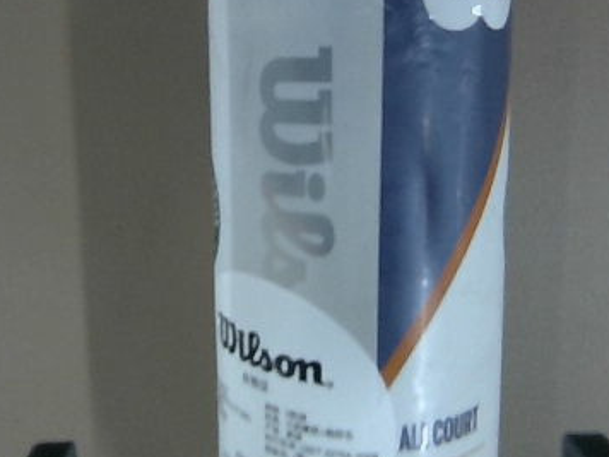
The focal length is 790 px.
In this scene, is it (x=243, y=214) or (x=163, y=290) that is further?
(x=163, y=290)

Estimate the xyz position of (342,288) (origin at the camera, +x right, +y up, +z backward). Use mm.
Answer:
(8, -13, -175)

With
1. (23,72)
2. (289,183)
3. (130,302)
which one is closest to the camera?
(289,183)

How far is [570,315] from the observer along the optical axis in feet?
0.875

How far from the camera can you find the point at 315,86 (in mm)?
167

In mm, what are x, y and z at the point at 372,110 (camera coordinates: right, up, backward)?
(14, 25, -165)

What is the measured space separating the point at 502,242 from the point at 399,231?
32 millimetres

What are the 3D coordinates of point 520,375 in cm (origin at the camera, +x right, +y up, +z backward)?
(7.0, -4.8, -26.9)

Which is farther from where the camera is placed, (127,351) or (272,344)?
(127,351)

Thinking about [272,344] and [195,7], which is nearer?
[272,344]

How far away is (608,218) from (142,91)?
152mm

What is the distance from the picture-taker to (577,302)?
10.47 inches

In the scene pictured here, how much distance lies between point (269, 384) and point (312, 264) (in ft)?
0.104

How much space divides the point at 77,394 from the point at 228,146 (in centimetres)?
10.9

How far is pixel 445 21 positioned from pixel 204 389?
143 mm

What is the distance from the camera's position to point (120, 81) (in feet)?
0.746

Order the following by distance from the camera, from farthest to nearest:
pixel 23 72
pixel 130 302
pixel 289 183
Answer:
pixel 130 302
pixel 23 72
pixel 289 183

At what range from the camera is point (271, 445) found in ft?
0.623

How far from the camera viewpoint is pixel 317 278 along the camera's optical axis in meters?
0.176

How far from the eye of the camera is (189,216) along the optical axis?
240 mm

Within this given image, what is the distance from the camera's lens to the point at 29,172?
9.02 inches

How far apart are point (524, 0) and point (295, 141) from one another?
0.109 metres

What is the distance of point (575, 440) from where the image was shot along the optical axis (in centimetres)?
14.7
